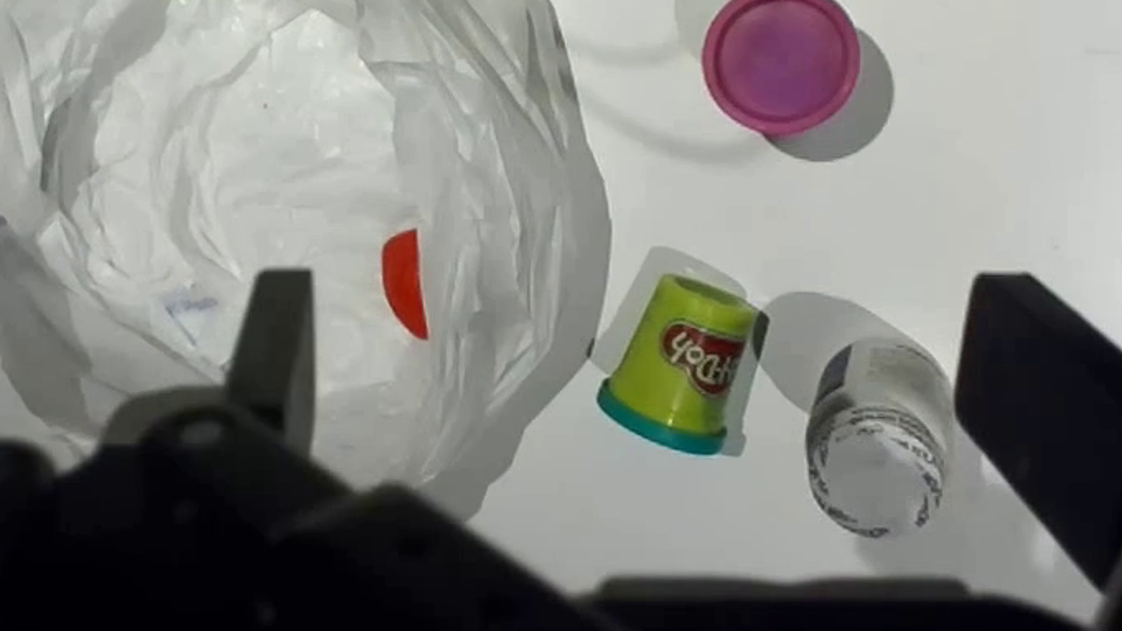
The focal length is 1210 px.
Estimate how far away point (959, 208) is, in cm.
44.1
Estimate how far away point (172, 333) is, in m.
0.586
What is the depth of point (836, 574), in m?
0.482
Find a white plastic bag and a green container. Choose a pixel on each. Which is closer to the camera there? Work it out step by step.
White plastic bag: at (206, 68), depth ≈ 55.1 cm
Green container: at (668, 389), depth ≈ 43.8 cm
Depths: 43.8 < 55.1
Closer: green container
